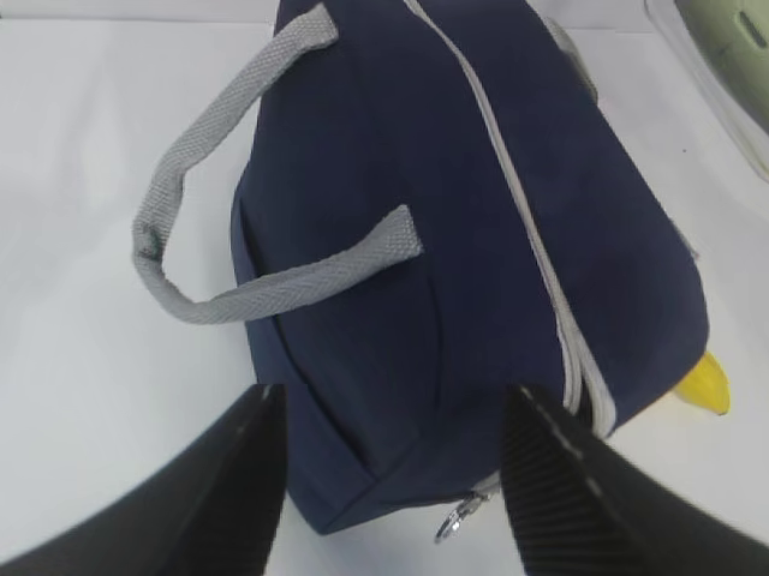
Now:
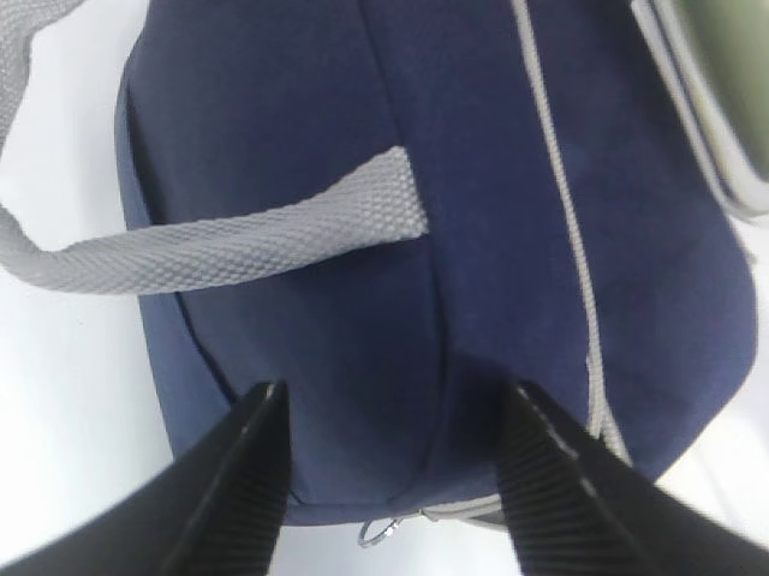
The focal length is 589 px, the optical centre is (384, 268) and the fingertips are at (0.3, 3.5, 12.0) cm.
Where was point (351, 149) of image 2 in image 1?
[374, 210]
